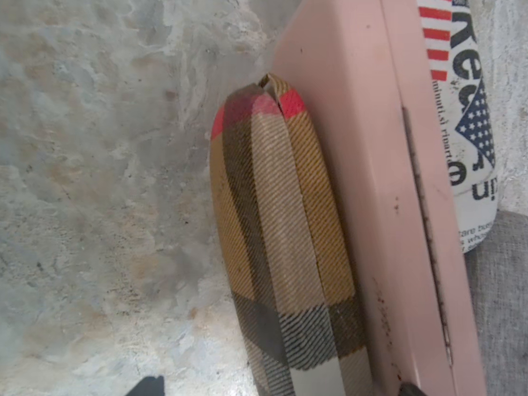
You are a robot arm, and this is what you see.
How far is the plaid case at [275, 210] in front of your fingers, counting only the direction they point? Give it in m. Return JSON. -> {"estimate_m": 0.019}
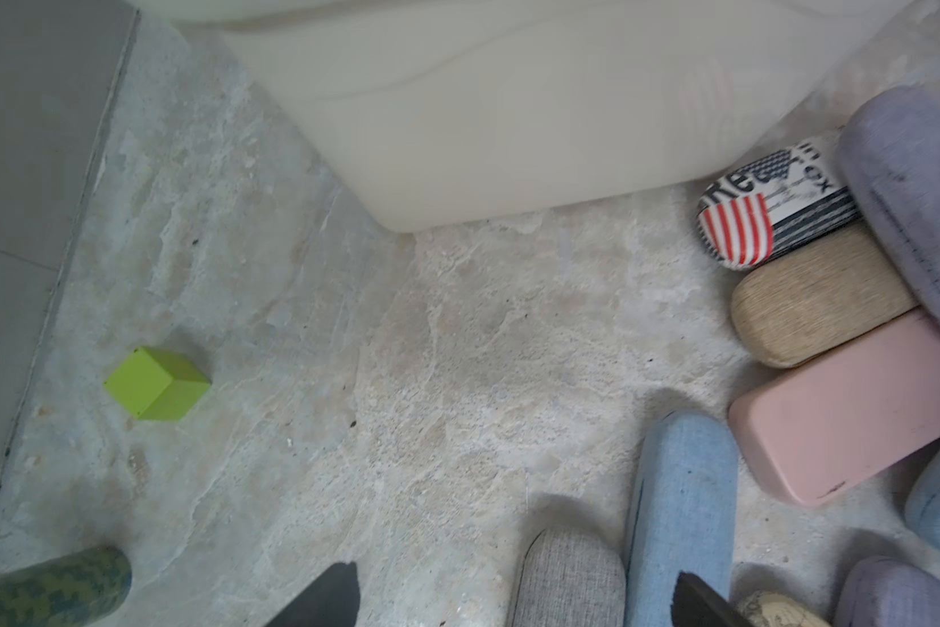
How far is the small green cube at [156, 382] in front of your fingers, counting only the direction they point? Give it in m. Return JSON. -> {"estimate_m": 0.129}
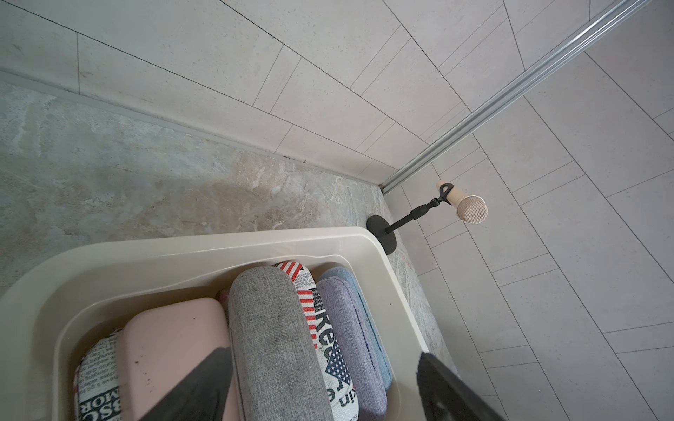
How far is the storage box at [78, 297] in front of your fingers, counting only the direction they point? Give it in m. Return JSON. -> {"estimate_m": 0.037}
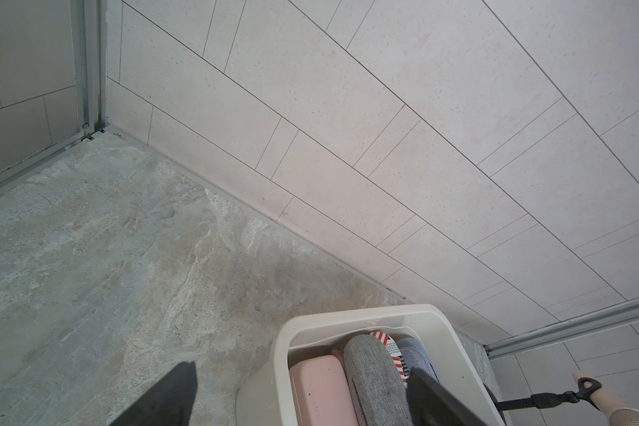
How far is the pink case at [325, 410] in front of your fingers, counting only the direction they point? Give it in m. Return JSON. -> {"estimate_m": 0.081}
